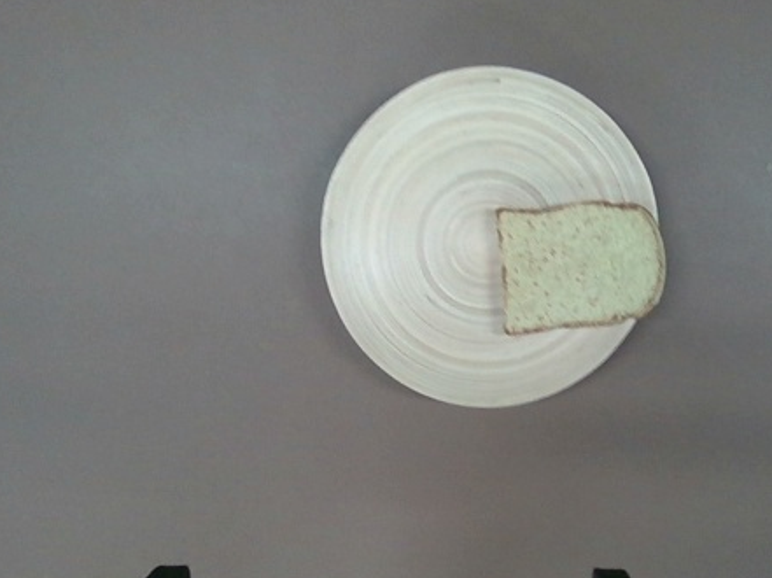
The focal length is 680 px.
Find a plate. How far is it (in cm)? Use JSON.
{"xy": [473, 142], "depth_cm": 61.4}
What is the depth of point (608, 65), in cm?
61.8
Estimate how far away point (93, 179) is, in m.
0.65
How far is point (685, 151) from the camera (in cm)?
62.6
